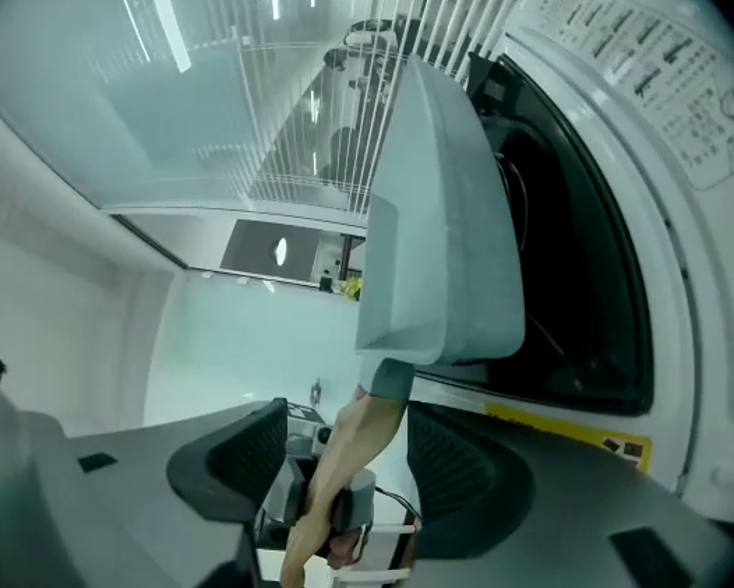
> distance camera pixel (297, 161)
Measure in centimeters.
Approximately 53.7 cm.
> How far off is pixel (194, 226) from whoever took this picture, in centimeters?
About 159.5 cm.
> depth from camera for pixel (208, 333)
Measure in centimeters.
142.5 cm.
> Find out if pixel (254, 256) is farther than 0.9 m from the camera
yep
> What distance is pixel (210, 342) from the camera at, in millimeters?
That's 1412 mm.
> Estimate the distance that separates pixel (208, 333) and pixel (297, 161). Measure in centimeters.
Close to 158.0 cm.
